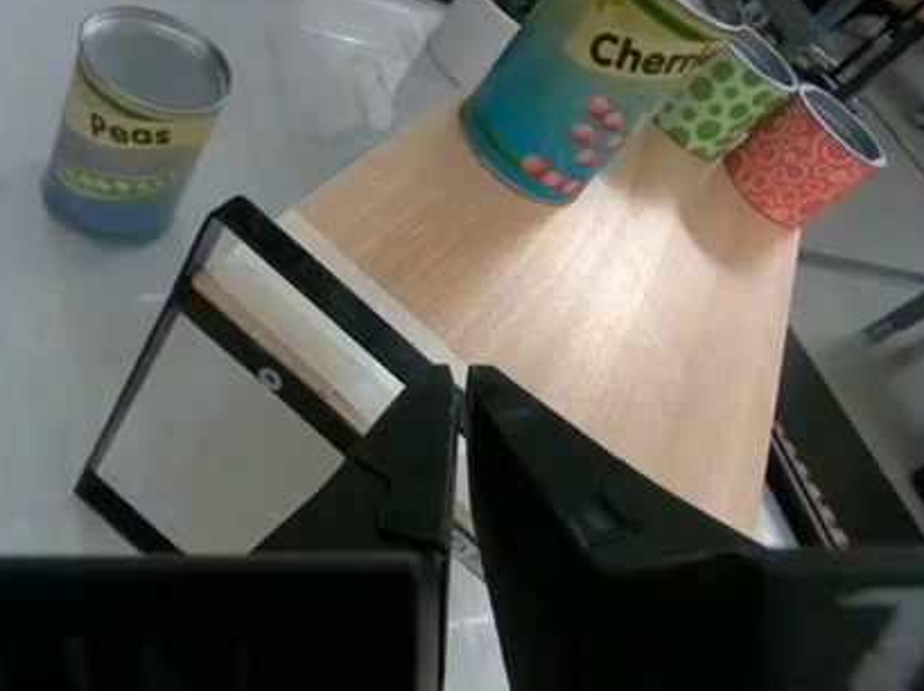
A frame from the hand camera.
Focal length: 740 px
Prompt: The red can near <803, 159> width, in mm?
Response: 58 mm

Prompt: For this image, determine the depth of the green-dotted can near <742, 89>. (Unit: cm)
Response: 39.7 cm

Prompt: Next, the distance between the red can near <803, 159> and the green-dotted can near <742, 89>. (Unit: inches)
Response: 2.1 in

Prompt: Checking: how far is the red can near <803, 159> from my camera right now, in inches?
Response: 15.9 in

